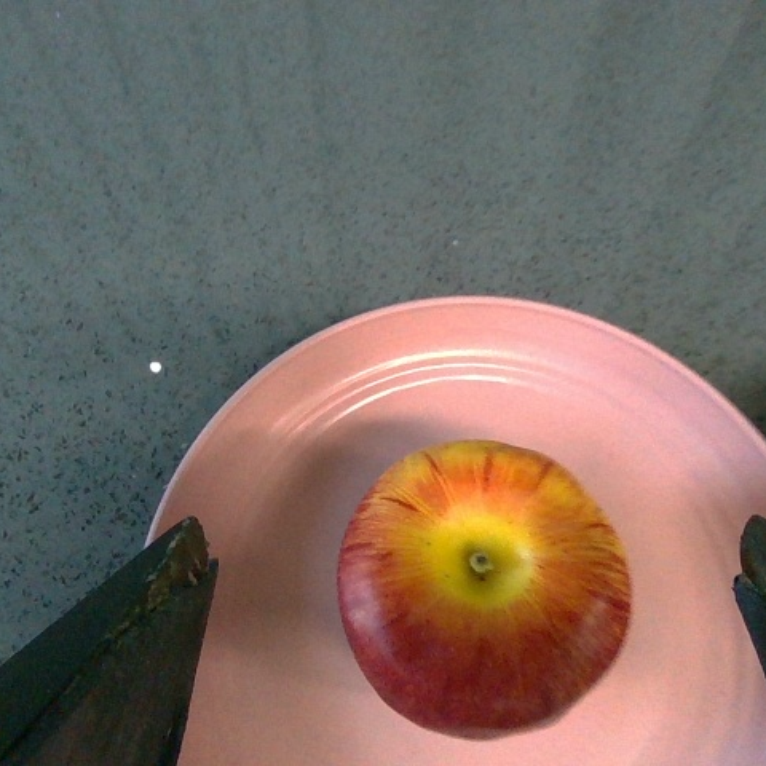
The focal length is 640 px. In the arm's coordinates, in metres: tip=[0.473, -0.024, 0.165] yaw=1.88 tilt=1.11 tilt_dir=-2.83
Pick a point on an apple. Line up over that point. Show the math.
Apple: pixel (485, 594)
Going straight down, the gripper lands at: (441, 597)
Error right in the picture: about 0.009 m
Error up in the picture: about 0.000 m
Picture right, in the arm's axes = (cos(yaw), sin(yaw)) = (cos(1.88), sin(1.88)) = (-0.304, 0.953)
Picture up, in the arm's axes = (-sin(yaw), cos(yaw)) = (-0.953, -0.304)
Move = error right * picture right + error up * picture up = 0.009 * (-0.304, 0.953) + 0.000 * (-0.953, -0.304) = (-0.003, 0.009) m
New position = tip + move = (0.473, -0.024) + (-0.003, 0.009) = (0.470, -0.015) m
Length of the move = sqrt((-0.003)^2 + 0.009^2) = 0.009 m
Lined up already (within 0.02 m)? 0.009 < 0.02, so yes
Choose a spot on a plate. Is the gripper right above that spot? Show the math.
Plate: pixel (410, 375)
Going straight down, the gripper lands at: (441, 597)
Error right in the picture: about -0.005 m
Error up in the picture: about 0.093 m
Picture right, in the arm's axes = (cos(yaw), sin(yaw)) = (cos(1.88), sin(1.88)) = (-0.304, 0.953)
Picture up, in the arm's axes = (-sin(yaw), cos(yaw)) = (-0.953, -0.304)
Move = error right * picture right + error up * picture up = -0.005 * (-0.304, 0.953) + 0.093 * (-0.953, -0.304) = (-0.087, -0.033) m
New position = tip + move = (0.473, -0.024) + (-0.087, -0.033) = (0.386, -0.057) m
Length of the move = sqrt((-0.087)^2 + (-0.033)^2) = 0.093 m
Lined up (within 0.02 m)? 0.093 >= 0.02, so no
